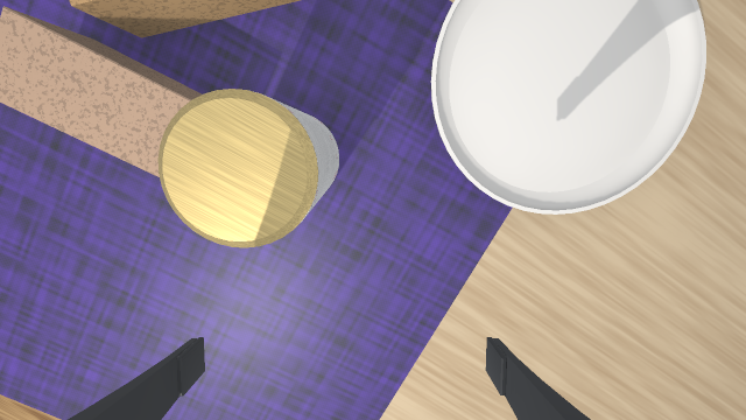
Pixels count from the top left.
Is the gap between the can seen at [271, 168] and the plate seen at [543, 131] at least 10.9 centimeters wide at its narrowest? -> no
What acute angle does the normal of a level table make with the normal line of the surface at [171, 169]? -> approximately 0 degrees
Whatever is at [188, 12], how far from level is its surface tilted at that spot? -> approximately 90 degrees
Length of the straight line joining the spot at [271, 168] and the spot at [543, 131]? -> approximately 20.7 centimeters
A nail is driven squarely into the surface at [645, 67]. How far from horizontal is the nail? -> approximately 90 degrees
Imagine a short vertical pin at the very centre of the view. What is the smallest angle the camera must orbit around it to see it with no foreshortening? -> approximately 79 degrees
